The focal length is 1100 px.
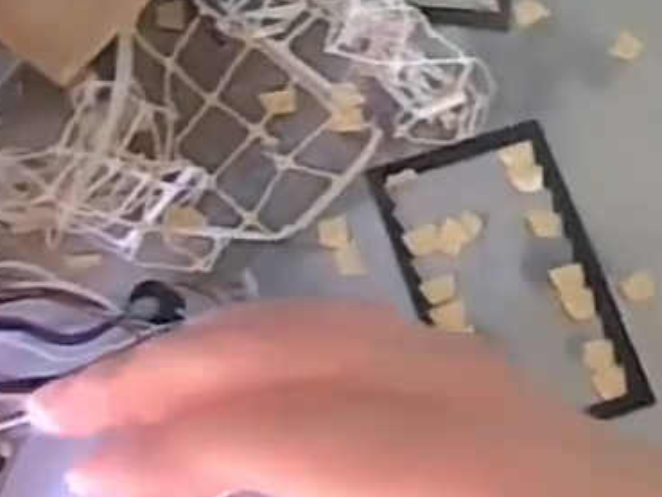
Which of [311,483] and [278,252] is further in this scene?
[278,252]

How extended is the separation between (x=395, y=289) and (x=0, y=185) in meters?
0.426

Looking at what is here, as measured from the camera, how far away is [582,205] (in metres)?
1.204

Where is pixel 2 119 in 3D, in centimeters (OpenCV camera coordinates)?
(-36.4, -14.3, 122.4)

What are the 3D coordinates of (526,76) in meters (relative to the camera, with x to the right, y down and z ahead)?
(0.224, -0.197, 1.249)

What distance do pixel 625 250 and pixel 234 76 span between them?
18.71 inches

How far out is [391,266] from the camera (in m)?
1.183

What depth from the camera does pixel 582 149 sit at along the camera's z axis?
122.2 centimetres

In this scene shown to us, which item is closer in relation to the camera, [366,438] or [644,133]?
[366,438]

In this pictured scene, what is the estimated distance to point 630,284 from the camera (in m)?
1.172

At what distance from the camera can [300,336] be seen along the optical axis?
23.0 centimetres

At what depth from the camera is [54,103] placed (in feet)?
4.036

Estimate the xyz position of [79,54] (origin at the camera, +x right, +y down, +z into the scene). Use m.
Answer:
(-0.261, -0.202, 1.145)

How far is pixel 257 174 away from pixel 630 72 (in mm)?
438

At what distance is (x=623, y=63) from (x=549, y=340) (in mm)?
331

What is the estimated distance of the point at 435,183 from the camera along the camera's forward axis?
47.27 inches

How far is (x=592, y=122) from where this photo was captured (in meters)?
1.229

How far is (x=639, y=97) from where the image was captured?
48.45 inches

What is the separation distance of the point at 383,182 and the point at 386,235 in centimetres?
5.9

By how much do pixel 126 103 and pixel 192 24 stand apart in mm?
146

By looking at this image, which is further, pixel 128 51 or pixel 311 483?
pixel 128 51
